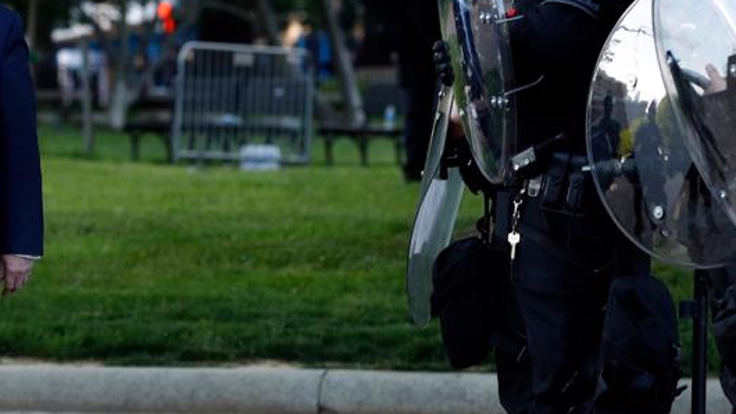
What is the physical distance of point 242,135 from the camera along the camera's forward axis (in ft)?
140

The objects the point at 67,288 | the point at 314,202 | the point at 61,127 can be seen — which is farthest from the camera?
the point at 61,127

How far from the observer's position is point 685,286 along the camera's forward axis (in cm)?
2350

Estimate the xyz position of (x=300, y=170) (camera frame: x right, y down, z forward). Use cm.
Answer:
(-59, -32, 4185)

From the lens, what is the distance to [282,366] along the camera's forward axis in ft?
66.6

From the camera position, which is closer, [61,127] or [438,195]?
[438,195]

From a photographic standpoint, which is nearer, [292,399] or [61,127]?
[292,399]

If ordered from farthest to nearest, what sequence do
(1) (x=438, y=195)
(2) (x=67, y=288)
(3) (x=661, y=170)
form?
(2) (x=67, y=288) → (1) (x=438, y=195) → (3) (x=661, y=170)

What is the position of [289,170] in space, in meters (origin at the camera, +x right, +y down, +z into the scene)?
(-0.68, -0.32, 41.49)

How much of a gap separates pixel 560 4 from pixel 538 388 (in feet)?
3.25

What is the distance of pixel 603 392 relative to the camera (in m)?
11.2

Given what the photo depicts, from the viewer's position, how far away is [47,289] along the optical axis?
23302mm

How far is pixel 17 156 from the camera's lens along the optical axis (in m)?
13.1

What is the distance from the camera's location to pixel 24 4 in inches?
2747

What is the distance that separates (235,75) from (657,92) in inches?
1232

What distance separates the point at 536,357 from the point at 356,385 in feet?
25.9

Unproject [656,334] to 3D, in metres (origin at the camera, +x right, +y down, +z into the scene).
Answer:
(0.66, 0.29, 11.00)

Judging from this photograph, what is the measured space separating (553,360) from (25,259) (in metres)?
2.15

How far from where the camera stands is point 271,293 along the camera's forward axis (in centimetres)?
2320

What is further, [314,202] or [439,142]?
[314,202]

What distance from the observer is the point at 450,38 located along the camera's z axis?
461 inches

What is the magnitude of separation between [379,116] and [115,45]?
6.42m

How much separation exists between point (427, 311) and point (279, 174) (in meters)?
26.5
